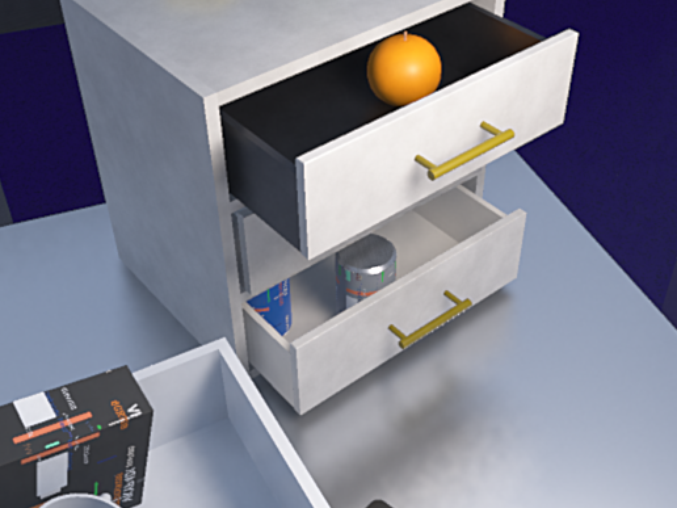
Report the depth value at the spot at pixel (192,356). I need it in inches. 38.9 inches
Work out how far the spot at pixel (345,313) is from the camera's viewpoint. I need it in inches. 40.2 inches
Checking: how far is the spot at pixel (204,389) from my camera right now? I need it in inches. 40.2 inches
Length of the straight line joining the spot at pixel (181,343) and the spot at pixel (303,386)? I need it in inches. 8.4 inches
